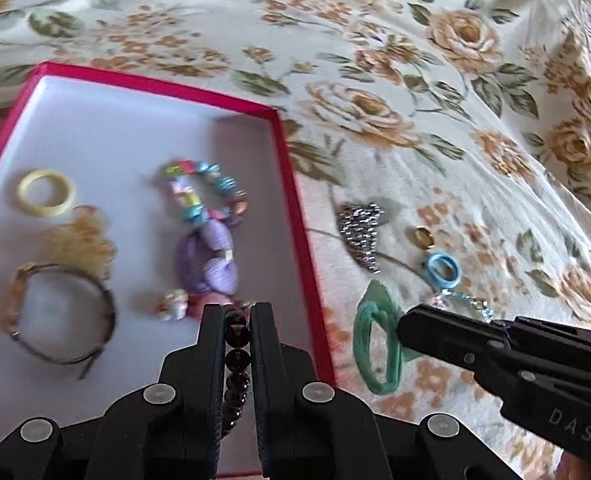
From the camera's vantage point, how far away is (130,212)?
0.818 ft

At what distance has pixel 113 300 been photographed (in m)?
0.203

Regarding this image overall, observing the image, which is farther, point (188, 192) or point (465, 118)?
point (465, 118)

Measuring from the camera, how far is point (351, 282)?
0.968 ft

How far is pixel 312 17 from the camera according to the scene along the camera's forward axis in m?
0.540

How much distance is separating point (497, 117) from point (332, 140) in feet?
1.506

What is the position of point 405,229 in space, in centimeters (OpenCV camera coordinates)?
(10.1, -0.9, 36.1)

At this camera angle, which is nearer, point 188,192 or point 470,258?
point 188,192

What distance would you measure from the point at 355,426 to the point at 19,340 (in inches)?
7.17

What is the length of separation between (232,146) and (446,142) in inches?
12.00

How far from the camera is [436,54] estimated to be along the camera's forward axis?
2.152 feet

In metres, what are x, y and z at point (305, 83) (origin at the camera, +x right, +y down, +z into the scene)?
(0.015, -0.177, 0.436)

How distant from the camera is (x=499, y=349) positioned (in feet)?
0.496

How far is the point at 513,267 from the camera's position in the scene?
0.388 m

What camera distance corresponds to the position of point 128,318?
20.9 centimetres

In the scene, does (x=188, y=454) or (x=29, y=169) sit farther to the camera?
(x=29, y=169)

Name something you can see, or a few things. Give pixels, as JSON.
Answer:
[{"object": "yellow ring", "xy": [44, 192]}, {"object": "brown bangle", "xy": [64, 321]}]

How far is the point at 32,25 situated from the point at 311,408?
0.470 m
